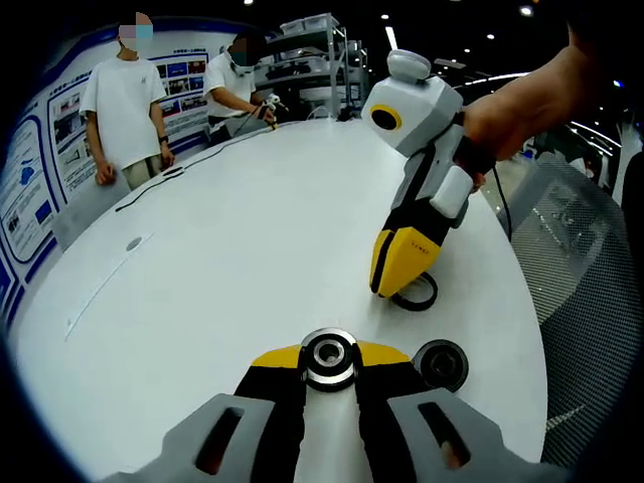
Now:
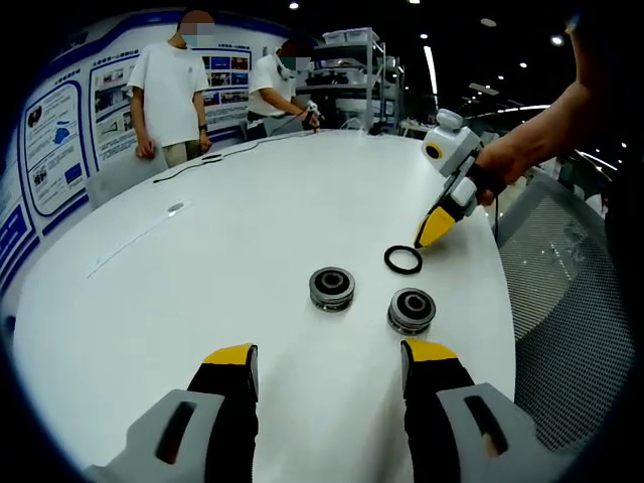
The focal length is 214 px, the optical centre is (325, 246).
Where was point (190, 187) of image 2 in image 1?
[149, 213]
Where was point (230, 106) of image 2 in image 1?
[192, 112]
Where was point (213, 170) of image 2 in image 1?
[175, 187]
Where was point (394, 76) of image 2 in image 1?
[357, 60]
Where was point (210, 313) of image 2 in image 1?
[186, 400]
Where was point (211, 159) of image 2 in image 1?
[173, 174]
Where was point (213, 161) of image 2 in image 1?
[175, 176]
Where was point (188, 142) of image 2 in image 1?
[149, 158]
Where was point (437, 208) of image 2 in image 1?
moved
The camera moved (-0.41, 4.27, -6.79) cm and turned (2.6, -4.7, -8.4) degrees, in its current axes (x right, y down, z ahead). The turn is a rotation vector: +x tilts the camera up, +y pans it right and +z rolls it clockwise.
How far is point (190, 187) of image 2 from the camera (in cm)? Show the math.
In image 1: (149, 213)
Lens distortion: too large to triangulate
Estimated depth ≈ 47.7 cm
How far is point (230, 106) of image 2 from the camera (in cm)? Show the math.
In image 1: (192, 112)
Lens distortion: too large to triangulate
Estimated depth ≈ 190.2 cm
